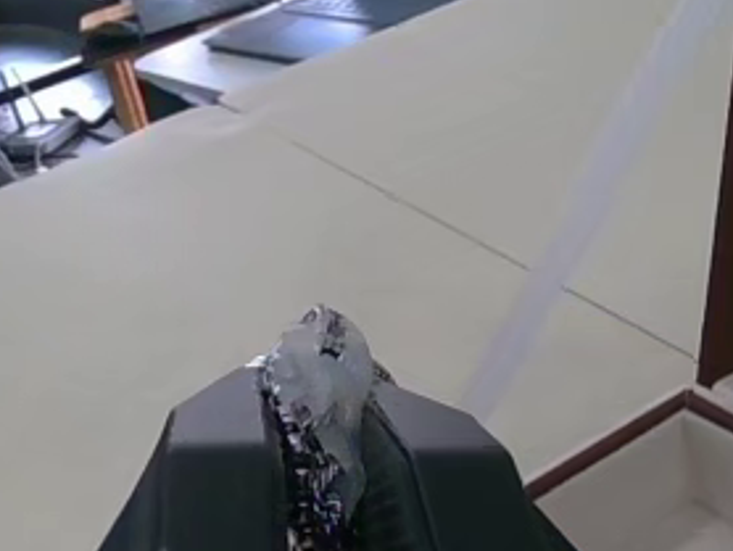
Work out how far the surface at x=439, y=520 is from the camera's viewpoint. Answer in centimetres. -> 7.3
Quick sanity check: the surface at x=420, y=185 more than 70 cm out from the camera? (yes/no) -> no
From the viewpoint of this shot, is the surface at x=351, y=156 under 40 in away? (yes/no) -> yes
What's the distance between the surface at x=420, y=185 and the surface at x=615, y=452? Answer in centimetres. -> 26.8
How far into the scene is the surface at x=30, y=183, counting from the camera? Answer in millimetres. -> 575
